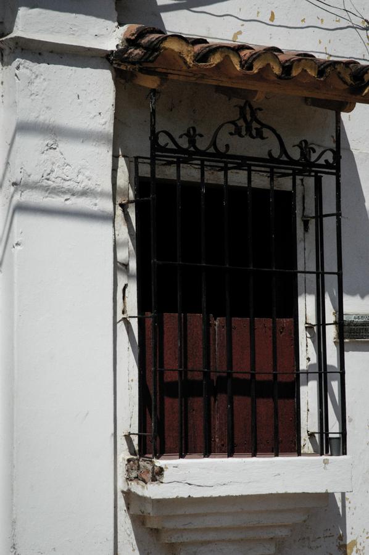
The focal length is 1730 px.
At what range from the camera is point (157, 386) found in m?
8.79

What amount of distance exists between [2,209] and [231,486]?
5.61ft

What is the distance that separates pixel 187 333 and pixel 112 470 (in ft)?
3.29

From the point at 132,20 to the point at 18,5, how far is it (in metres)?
1.00

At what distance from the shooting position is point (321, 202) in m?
9.63

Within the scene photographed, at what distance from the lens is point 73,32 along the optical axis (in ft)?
27.6

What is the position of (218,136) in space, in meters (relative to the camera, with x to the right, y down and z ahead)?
(0.18, -0.76, 9.41)

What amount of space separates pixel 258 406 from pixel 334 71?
1.82 m

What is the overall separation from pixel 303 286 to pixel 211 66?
182 centimetres

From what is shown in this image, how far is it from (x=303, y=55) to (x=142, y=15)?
947mm

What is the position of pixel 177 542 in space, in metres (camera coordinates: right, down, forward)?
(-0.04, 1.32, 8.60)

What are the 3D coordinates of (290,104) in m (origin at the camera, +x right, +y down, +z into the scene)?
(0.60, -0.98, 9.78)

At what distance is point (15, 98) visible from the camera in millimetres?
8148

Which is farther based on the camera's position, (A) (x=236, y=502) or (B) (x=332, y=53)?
(B) (x=332, y=53)

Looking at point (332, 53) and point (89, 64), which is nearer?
point (89, 64)

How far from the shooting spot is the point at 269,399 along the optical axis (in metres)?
9.28

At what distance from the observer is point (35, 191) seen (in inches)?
320

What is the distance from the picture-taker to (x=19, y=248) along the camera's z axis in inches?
316

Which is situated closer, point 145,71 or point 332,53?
point 145,71

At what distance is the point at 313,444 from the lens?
943 cm

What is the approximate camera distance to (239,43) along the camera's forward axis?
375 inches
